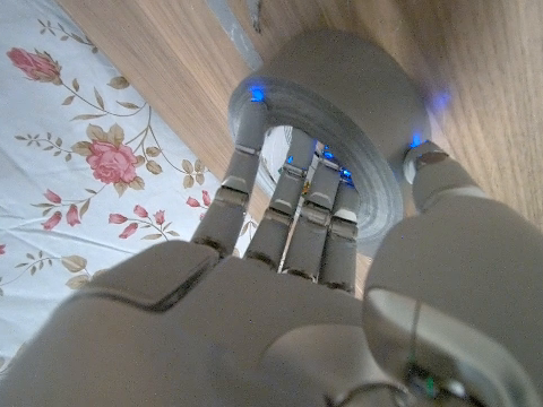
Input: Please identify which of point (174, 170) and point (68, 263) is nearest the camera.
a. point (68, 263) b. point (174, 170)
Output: b
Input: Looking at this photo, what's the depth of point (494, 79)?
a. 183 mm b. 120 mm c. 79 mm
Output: c
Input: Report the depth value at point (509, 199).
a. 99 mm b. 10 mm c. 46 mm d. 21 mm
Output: a
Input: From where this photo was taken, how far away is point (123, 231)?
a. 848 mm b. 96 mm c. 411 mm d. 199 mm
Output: c
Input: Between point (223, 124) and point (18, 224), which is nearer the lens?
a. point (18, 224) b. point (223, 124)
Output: b
